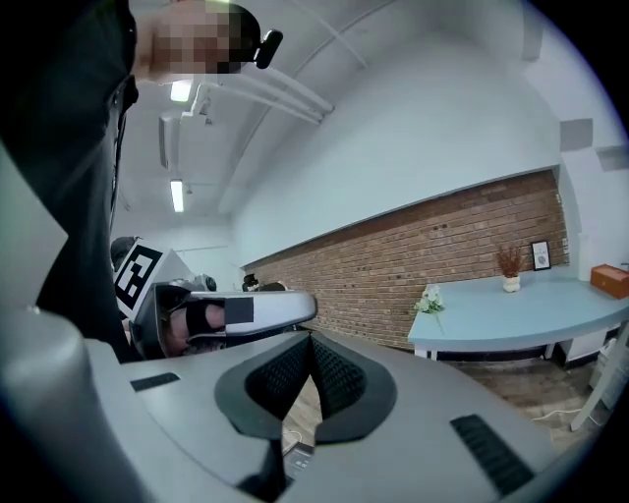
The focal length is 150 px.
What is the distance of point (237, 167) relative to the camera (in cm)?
237.5

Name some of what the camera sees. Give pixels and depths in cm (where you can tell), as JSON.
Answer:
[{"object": "small white vase", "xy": [510, 284]}, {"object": "brick wall", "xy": [414, 264], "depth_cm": 114.0}]

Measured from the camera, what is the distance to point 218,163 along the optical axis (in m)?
2.222

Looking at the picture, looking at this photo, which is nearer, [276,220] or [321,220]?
[321,220]

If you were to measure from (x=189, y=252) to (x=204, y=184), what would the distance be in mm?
1763

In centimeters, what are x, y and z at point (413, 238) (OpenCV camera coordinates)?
(88.0, -15.9, 112.5)

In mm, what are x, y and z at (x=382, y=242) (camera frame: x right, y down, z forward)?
(686, -139, 1327)

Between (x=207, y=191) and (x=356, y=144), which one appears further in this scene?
(x=207, y=191)

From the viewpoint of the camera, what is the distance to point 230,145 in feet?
6.386

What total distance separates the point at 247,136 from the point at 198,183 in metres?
1.531

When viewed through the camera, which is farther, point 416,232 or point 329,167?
point 329,167

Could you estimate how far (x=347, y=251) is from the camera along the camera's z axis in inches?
64.02

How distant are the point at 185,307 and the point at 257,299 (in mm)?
62

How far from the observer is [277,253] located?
258.2 cm

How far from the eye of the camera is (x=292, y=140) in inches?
72.90

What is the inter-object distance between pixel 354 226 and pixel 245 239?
2.716 meters

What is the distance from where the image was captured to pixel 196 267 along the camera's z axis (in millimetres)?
3229

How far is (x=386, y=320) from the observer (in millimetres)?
1362
